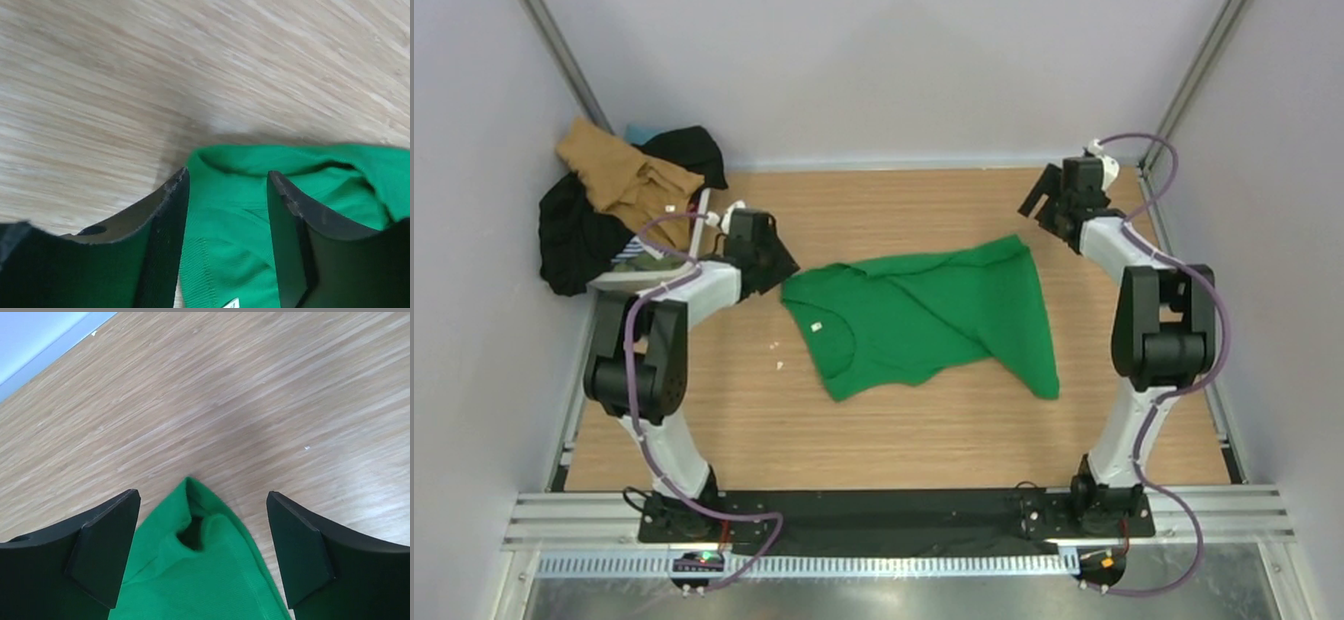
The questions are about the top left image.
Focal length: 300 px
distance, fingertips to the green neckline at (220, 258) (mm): 85
